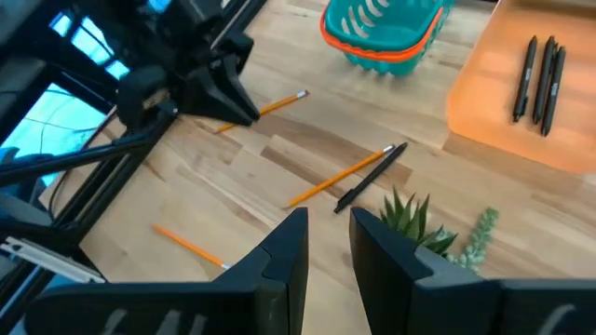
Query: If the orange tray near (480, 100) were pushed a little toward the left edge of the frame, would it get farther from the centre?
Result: No
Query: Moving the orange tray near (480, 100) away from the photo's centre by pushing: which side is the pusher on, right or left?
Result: Left
